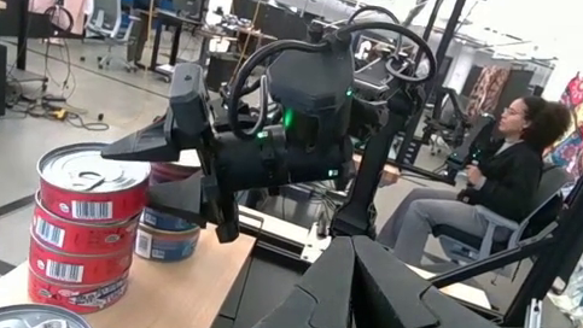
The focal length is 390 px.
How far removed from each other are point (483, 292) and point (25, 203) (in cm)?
229.3

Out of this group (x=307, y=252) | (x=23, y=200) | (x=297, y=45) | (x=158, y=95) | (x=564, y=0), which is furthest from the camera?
(x=158, y=95)

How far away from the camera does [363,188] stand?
0.701 m

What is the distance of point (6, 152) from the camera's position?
2.660m

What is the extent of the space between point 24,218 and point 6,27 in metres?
2.512

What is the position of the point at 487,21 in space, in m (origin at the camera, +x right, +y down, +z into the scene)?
(2.151, -1.572, 4.231)

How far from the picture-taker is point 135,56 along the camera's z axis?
514.3cm

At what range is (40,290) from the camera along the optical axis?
340 millimetres

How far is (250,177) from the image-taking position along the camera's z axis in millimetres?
353

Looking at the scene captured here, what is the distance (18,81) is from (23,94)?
0.120 metres

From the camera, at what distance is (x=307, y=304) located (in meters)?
0.065

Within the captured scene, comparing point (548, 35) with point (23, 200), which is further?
point (548, 35)

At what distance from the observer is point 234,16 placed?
4867mm

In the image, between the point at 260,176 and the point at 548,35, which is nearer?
the point at 260,176

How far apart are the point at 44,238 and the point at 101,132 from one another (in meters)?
3.354

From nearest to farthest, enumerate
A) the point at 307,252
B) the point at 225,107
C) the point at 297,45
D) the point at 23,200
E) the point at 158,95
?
the point at 297,45
the point at 225,107
the point at 307,252
the point at 23,200
the point at 158,95

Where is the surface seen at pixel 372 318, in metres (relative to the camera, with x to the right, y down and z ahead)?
(0.017, 0.032, 0.077)

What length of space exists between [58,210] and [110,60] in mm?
5533

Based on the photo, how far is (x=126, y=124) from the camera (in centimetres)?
359.5

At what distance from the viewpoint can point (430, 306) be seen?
6.3 centimetres

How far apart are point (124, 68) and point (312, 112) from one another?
5.487 m

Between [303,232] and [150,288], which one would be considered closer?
[150,288]

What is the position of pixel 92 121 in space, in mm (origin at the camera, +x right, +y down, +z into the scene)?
(-1705, -363, 3502)
